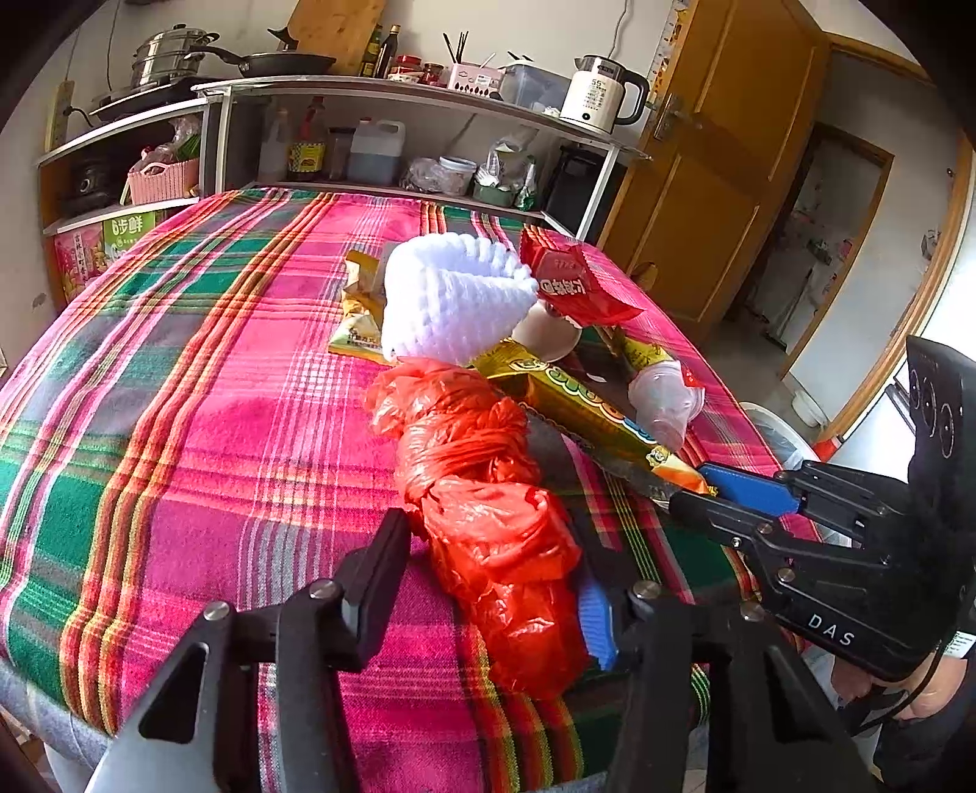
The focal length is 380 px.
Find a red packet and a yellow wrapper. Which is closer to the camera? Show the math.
Red packet: at (567, 282), depth ≈ 22.4 cm
Yellow wrapper: at (537, 383), depth ≈ 15.3 cm
Comparison: 15.3 < 22.4
Closer to the camera: yellow wrapper
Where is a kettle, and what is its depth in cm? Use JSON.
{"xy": [581, 103], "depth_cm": 67.8}
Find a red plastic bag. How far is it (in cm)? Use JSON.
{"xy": [503, 549], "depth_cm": 8.7}
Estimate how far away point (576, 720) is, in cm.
8.7
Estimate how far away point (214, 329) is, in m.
0.175
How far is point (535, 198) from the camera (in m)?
1.179
